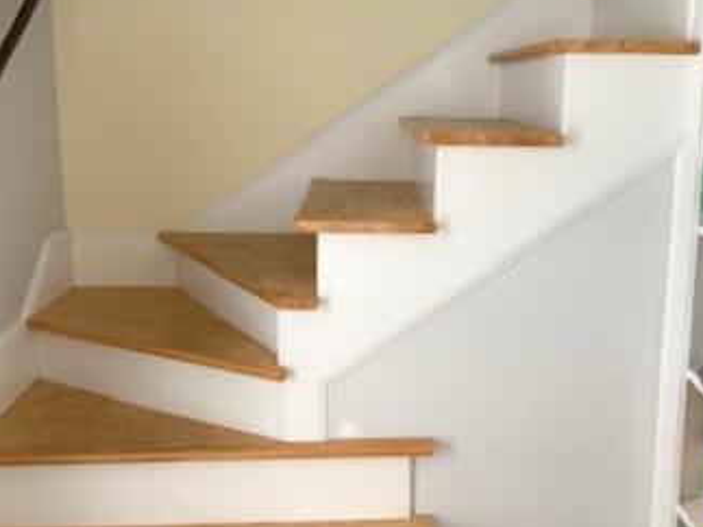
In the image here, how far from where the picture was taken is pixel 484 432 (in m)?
2.12

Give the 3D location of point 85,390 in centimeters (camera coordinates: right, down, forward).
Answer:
(-67, 33, 244)

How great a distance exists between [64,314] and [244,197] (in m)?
0.63

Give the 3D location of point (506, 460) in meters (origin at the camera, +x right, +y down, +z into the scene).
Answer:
(0.36, 0.45, 2.13)

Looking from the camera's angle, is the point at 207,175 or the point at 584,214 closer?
the point at 584,214

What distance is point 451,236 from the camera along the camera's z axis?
203cm

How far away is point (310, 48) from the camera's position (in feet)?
9.08

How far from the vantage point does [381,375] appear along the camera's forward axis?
209 cm

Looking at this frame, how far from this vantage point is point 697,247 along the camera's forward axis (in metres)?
2.01

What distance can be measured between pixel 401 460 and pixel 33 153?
130 cm

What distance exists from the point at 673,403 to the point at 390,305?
0.68m

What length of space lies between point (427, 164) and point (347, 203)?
22 centimetres

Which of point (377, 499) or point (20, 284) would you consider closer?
point (377, 499)

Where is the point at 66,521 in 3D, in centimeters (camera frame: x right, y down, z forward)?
(-62, 56, 207)

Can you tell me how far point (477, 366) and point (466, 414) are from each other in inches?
4.5

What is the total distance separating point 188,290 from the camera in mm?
2774

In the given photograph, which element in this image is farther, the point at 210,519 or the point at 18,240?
the point at 18,240

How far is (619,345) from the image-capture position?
2097 mm

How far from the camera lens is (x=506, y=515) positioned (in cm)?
215

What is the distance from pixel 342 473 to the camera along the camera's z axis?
6.80 ft

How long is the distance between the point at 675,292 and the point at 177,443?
3.77 ft
